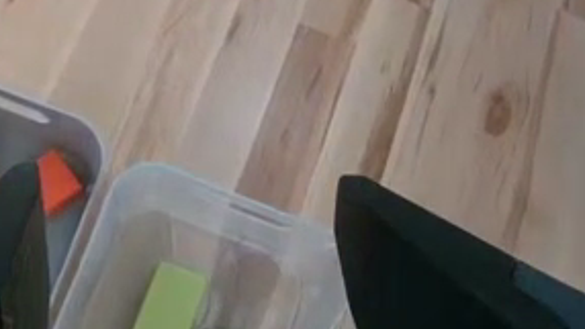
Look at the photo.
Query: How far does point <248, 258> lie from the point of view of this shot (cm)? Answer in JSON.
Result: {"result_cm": 42.7}
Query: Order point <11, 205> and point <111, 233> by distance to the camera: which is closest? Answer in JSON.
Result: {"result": "point <11, 205>"}
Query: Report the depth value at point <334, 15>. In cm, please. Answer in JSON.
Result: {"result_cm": 47.8}
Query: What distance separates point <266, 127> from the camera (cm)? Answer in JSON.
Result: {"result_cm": 44.9}
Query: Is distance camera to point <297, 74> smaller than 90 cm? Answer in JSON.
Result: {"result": true}
